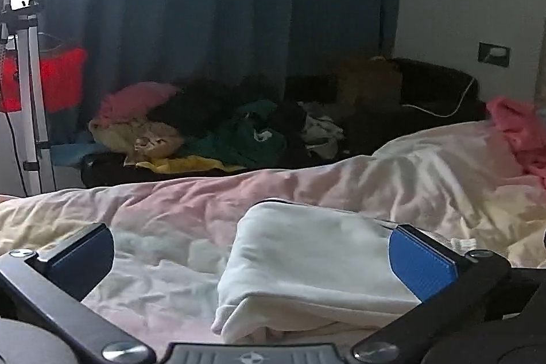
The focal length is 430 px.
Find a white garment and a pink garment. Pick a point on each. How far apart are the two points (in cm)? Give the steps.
White garment: pixel (304, 267), depth: about 51.7 cm
Pink garment: pixel (132, 101), depth: about 156.5 cm
Gap in the image plane: about 58.8 cm
Depth gap = 156.5 - 51.7 = 104.8 cm
Straight-line distance = sqrt(gap in the image plane^2 + depth gap^2) = sqrt(58.8^2 + 104.8^2) = 120.2 cm
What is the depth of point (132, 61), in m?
1.70
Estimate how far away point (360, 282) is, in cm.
50.1
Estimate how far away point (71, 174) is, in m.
1.40
